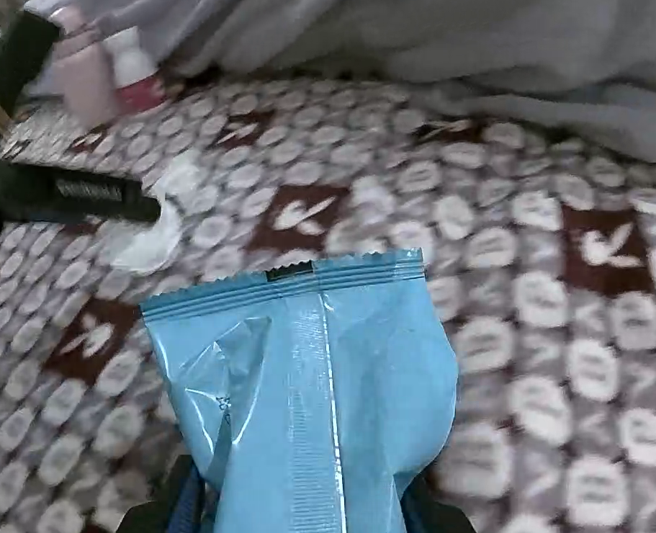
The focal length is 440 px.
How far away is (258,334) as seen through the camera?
0.118 metres

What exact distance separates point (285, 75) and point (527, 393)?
382mm

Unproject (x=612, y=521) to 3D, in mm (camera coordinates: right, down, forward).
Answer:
(100, 78, 109)

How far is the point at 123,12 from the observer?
1.353 ft

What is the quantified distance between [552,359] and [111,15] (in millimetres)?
546

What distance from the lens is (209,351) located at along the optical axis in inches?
4.63

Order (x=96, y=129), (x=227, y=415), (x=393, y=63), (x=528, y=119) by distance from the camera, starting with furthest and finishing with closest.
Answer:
(x=96, y=129) > (x=393, y=63) > (x=528, y=119) > (x=227, y=415)

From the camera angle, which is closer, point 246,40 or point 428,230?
point 428,230

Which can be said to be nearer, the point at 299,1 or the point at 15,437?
the point at 15,437

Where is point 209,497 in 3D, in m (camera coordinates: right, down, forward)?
(-0.028, 0.054, 0.092)

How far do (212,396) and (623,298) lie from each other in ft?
0.586

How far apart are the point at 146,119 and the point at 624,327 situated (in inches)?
18.06

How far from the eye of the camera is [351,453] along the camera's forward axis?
8.8cm

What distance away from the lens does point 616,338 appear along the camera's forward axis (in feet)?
0.533

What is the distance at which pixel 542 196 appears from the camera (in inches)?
8.68

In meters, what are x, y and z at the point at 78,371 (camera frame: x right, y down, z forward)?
(-0.138, 0.054, 0.214)

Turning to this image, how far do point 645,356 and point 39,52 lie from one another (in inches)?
11.33

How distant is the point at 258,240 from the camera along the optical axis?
0.261 m

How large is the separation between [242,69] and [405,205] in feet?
0.903

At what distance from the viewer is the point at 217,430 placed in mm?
101

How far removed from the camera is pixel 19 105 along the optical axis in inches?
5.59

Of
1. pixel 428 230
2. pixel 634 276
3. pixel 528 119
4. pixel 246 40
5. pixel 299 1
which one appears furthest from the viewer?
pixel 246 40

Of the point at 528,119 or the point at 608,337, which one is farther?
the point at 528,119
